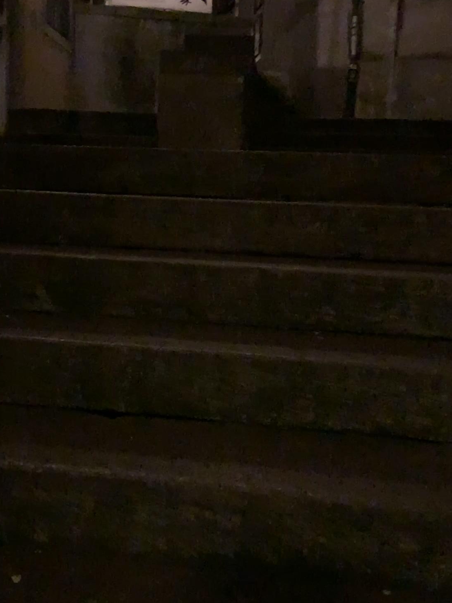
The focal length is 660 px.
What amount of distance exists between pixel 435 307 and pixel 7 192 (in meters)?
1.50

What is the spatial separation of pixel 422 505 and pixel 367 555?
13 centimetres

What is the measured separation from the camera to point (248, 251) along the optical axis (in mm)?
1972

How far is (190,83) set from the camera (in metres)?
3.81

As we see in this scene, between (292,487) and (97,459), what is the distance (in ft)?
1.24

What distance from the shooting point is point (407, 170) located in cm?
230

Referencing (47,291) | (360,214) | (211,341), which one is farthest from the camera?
(360,214)

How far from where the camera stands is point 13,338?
156cm

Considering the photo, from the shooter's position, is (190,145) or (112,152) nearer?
(112,152)

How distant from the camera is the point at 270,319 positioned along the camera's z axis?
1761 mm

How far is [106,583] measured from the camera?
44.9 inches

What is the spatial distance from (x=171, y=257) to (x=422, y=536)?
3.50 ft

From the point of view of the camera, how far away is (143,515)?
1215mm

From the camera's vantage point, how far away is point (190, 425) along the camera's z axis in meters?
1.47

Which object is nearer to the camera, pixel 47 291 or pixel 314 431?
pixel 314 431

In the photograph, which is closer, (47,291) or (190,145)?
(47,291)

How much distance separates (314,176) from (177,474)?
4.52ft

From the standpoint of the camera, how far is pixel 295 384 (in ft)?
4.83

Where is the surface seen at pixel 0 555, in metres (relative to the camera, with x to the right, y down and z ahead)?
(-0.41, 0.47, 1.20)

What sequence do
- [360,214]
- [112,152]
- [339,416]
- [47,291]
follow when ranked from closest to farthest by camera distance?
[339,416], [47,291], [360,214], [112,152]

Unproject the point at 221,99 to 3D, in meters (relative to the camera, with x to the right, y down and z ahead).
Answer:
(-0.03, -1.17, 3.81)

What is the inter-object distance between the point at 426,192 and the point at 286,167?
0.49 m

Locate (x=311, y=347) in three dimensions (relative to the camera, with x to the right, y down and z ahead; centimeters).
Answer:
(20, 11, 154)
